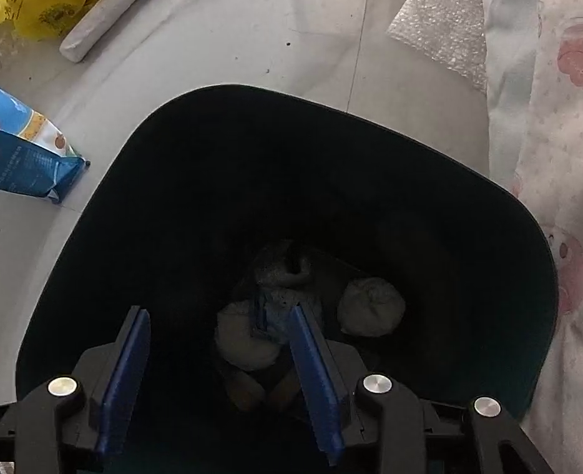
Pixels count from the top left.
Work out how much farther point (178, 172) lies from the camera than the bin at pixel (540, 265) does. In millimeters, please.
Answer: 58
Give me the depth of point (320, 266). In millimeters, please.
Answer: 405
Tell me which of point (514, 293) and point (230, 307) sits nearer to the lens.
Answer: point (514, 293)
